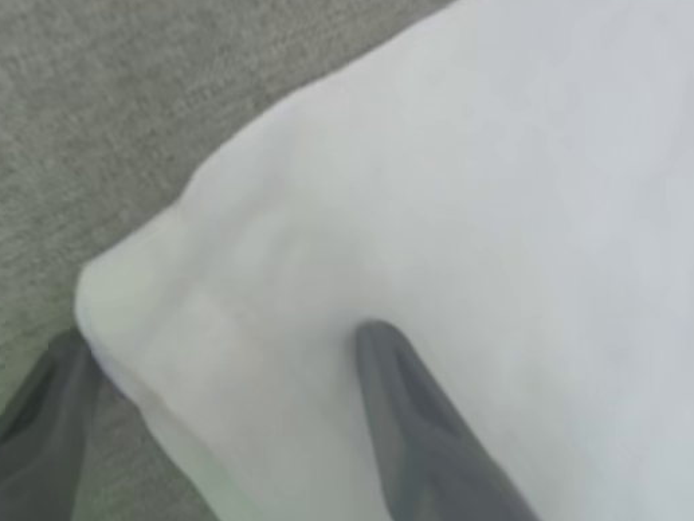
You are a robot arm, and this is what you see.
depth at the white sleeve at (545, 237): 4 inches
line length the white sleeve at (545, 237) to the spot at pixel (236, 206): 2 inches
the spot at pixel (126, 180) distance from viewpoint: 4 inches
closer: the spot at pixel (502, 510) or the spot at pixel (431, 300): the spot at pixel (502, 510)
